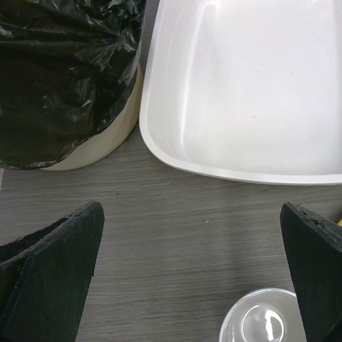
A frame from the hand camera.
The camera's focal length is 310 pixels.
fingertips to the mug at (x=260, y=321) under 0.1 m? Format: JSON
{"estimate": false}
